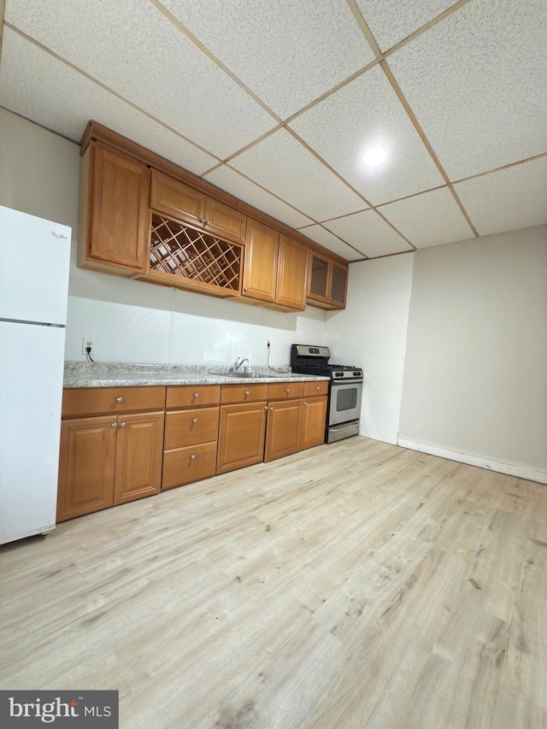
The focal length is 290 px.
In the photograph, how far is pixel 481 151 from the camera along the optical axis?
6.17 feet

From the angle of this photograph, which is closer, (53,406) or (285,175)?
(53,406)

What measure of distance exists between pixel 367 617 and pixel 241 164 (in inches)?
112

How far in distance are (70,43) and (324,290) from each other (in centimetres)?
307

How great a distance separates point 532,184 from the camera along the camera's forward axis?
2176 mm

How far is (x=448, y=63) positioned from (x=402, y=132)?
417 millimetres

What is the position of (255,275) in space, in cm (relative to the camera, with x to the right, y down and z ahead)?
(-18, -89, 293)

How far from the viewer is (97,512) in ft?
6.12

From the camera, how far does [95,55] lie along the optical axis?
1.43 metres

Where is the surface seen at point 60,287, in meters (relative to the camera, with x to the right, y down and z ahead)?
(-1.12, -0.40, 1.52)

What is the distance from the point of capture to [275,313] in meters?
3.70

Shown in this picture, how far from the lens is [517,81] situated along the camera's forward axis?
1401mm

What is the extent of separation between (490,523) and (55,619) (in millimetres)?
2551

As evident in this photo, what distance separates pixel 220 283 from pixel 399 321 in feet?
7.85

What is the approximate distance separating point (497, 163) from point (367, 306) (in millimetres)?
2188

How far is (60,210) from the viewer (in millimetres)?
2064

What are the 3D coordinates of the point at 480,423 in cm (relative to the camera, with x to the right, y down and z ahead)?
(224, 64, 315)

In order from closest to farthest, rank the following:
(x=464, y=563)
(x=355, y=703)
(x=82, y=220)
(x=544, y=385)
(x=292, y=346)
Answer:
(x=355, y=703) → (x=464, y=563) → (x=82, y=220) → (x=544, y=385) → (x=292, y=346)

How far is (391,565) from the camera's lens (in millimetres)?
1568

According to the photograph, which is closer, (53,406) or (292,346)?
(53,406)

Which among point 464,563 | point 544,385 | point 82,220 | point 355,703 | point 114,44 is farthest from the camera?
point 544,385

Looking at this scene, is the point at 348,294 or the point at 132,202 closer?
the point at 132,202

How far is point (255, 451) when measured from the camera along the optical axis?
2.79m
